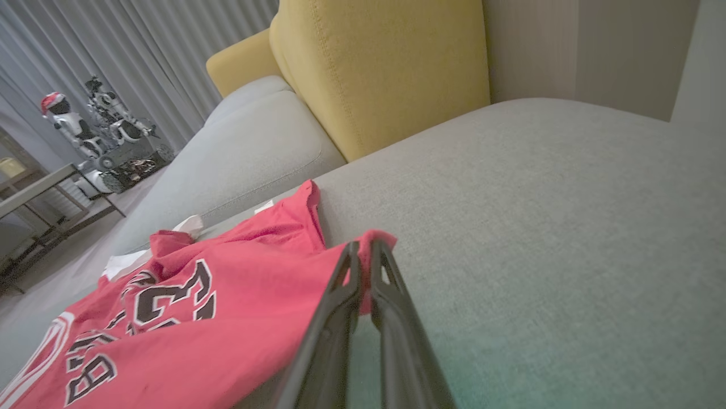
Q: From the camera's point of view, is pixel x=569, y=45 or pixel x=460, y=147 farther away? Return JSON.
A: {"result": "pixel x=569, y=45"}
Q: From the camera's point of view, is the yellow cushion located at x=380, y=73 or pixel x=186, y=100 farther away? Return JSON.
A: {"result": "pixel x=186, y=100"}
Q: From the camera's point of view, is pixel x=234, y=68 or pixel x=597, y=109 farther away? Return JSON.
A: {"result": "pixel x=234, y=68"}
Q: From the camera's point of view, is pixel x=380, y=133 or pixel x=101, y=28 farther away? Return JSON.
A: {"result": "pixel x=101, y=28"}
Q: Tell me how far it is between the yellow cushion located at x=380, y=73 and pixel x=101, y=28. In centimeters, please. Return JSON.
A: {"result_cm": 378.5}
